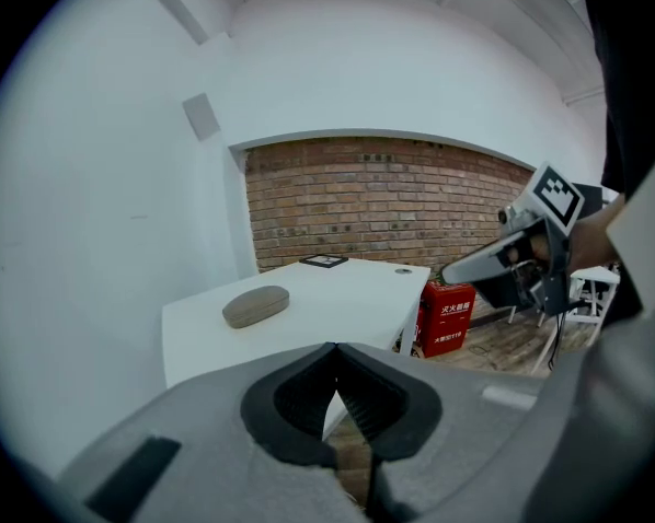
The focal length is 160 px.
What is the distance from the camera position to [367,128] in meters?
0.694

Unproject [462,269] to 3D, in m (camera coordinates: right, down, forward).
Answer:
(0.129, 0.008, 0.131)

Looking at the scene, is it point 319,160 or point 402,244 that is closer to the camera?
point 319,160

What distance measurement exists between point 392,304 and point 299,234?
2.371ft

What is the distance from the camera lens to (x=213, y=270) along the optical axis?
815 mm

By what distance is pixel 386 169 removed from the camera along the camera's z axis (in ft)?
2.868

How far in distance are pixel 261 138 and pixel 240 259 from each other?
65.3 centimetres

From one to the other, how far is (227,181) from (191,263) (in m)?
0.447

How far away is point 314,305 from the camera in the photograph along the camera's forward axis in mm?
413

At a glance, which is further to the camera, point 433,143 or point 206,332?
point 433,143

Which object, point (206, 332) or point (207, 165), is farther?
point (207, 165)

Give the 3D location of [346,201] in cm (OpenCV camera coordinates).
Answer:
(10.9, -34.8, 92.4)

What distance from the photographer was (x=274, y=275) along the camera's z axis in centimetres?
67.6

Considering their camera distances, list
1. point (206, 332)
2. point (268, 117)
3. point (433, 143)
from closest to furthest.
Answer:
1. point (206, 332)
2. point (268, 117)
3. point (433, 143)

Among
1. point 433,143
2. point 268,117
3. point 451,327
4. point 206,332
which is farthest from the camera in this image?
point 451,327

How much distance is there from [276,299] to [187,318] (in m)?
0.265

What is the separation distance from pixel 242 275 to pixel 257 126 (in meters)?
0.799

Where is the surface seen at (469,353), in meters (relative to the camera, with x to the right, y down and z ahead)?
(1.082, 0.714, 0.917)

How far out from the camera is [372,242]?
0.977 meters

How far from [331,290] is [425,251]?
32.25 inches

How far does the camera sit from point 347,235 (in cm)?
97.0

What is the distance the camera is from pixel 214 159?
678 mm

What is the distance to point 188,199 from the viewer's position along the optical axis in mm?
635
